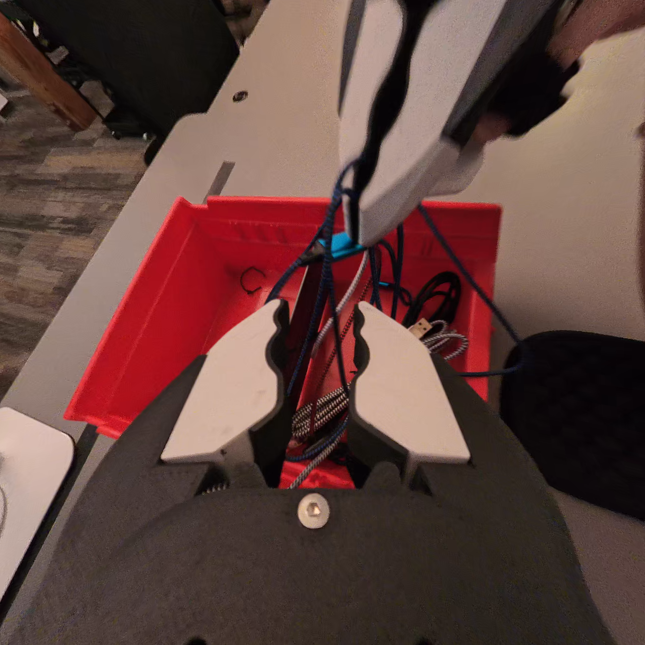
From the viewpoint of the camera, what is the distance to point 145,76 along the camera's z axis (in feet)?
1.874

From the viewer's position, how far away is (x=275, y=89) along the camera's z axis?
1.728ft

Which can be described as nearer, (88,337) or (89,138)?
(88,337)

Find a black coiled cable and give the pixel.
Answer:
[436, 292]

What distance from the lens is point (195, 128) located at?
0.495 m

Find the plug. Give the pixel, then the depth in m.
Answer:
(340, 244), 0.142 m

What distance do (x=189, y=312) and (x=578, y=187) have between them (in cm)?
43.5

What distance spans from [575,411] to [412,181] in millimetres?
219

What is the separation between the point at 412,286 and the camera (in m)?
0.285

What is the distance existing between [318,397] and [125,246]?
1.272 ft

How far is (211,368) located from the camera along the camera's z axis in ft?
0.287

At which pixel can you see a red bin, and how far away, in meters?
[157,331], 0.257 meters

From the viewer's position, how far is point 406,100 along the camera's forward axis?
102 millimetres

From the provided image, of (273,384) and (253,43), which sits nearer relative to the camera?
(273,384)

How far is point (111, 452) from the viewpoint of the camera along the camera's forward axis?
0.209 feet

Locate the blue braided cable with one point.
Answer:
(323,282)

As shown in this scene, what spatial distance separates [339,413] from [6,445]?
409 mm

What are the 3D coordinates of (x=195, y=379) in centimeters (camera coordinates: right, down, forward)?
(-3.9, 1.8, 8.3)

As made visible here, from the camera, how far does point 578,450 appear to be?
195mm

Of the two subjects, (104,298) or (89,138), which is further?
(89,138)

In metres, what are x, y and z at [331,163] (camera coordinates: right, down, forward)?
(0.013, -0.226, 0.384)
